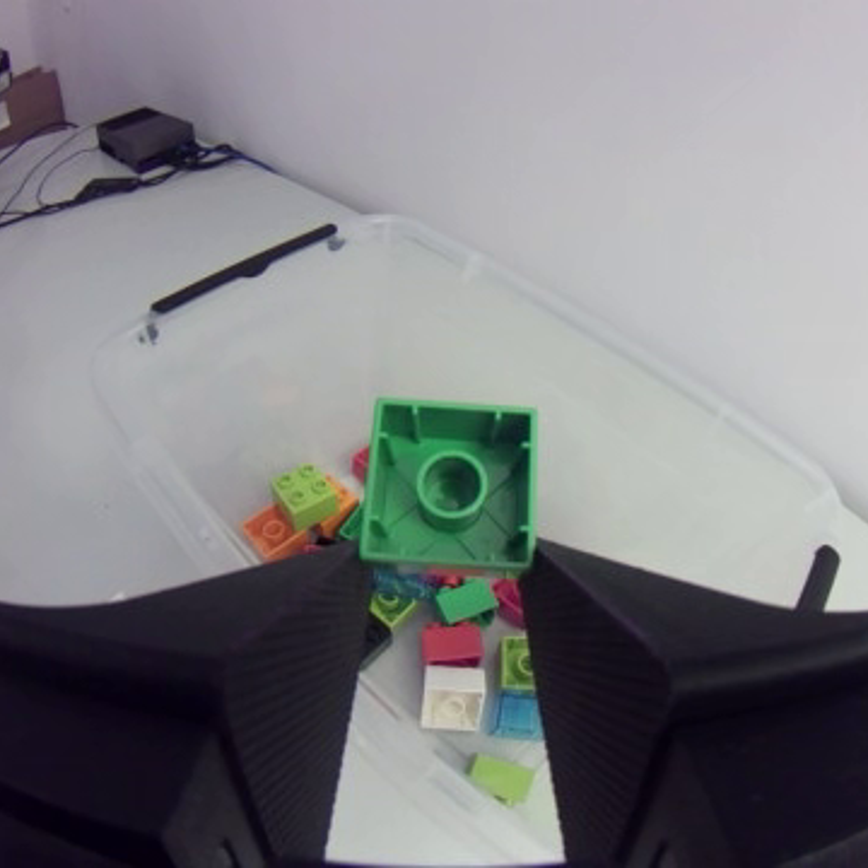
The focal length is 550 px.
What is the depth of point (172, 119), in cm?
77.4
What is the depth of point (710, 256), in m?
0.407
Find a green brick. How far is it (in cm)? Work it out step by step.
Pixel: (454, 483)
Edge pixels: (445, 568), (456, 404)
Apparent span = √((456 - 445)² + (568 - 404)²) = 164 px
True span ≈ 3.1 cm
Distance from the camera = focal length × true span / apparent span = 550 × 3.1 / 164 = 10.4 cm
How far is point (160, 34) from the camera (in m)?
0.753
